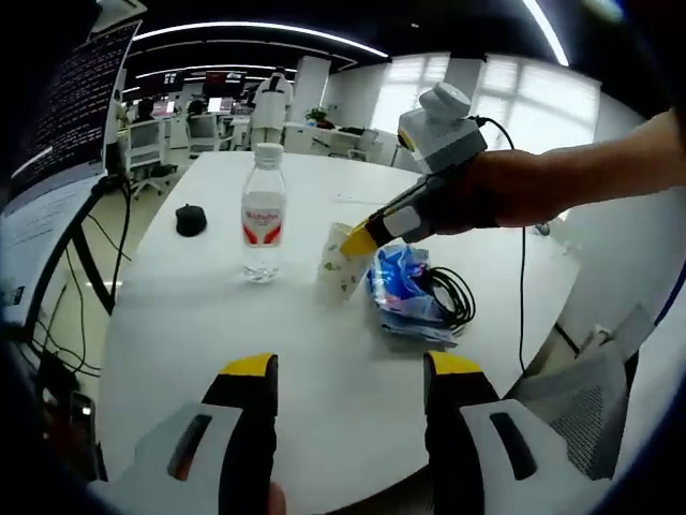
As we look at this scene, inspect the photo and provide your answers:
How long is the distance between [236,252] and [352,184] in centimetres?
53.8

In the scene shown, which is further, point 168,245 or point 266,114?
point 266,114

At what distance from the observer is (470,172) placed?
162mm

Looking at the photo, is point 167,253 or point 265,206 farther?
point 167,253

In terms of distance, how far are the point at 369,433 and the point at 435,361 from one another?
0.453 feet

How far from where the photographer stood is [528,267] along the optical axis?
0.597m

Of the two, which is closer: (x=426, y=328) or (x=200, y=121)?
(x=426, y=328)

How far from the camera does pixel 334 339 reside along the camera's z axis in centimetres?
25.1

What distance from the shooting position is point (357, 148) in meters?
3.419

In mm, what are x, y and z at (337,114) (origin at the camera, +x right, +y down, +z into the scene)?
(-384, -3950, 5475)

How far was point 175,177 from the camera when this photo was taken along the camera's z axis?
2.255m

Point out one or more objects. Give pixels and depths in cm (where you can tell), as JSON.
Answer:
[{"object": "coiled black cable", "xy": [450, 295]}, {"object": "clear water bottle", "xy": [263, 215]}, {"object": "round white table", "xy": [322, 354], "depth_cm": 23.0}, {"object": "black mouse", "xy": [191, 220], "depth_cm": 32.5}, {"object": "stand", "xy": [91, 268]}, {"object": "white paper cup", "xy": [339, 261]}]

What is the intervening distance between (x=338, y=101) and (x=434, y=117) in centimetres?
677.4

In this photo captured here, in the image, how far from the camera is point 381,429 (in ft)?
0.559

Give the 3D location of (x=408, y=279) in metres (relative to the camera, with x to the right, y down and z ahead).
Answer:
(0.083, 0.034, 0.317)

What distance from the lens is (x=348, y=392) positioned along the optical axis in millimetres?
200

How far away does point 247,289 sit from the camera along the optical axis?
278 millimetres

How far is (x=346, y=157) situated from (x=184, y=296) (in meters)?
3.485
